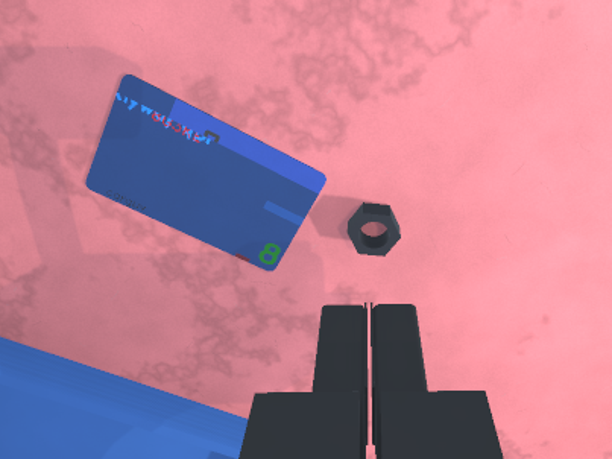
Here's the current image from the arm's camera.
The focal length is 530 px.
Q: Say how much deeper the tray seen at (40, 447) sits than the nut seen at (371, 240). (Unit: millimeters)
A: about 84 mm
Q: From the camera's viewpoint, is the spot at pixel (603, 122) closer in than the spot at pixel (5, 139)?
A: yes
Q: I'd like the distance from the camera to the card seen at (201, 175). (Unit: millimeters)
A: about 221 mm
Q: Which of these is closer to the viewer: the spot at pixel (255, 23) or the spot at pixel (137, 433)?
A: the spot at pixel (255, 23)
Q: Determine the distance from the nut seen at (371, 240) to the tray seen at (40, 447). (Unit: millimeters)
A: about 220 mm
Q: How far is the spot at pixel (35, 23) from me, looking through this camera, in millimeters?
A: about 200 mm
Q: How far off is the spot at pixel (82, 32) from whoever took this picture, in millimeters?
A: about 200 mm
